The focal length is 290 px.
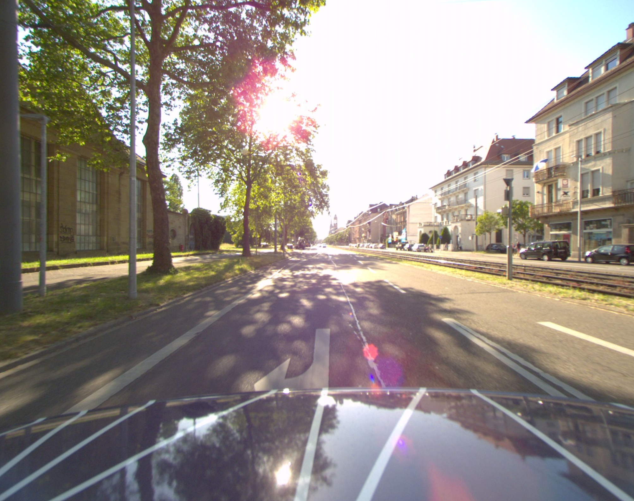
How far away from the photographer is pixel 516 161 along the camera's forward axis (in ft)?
166

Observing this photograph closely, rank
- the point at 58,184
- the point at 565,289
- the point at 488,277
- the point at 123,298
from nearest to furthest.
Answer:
1. the point at 123,298
2. the point at 565,289
3. the point at 488,277
4. the point at 58,184

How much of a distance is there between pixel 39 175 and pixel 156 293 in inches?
163

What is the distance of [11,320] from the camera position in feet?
19.5

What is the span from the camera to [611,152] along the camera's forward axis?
2277 cm

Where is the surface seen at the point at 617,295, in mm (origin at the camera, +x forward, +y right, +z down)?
(8384, 8970, 1330)

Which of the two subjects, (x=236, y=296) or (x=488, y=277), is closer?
(x=236, y=296)

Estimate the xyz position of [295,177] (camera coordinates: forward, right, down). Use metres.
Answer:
(24.08, -1.77, -6.10)

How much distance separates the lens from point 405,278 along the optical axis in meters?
12.2

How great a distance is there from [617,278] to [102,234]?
29.7m

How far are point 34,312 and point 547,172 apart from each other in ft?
132

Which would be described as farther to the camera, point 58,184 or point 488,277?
point 58,184

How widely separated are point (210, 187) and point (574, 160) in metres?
34.1

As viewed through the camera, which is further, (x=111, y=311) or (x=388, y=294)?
(x=388, y=294)

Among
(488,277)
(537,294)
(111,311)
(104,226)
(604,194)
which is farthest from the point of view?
(604,194)

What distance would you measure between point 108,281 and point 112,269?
4.99m

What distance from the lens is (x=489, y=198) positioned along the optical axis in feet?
170

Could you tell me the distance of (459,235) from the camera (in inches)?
2084

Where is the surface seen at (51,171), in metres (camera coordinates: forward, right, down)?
(17.00, -15.29, -4.54)

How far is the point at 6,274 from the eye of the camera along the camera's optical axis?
587 centimetres

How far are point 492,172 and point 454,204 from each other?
39.8ft

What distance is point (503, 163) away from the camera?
5126 centimetres

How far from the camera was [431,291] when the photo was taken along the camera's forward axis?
353 inches
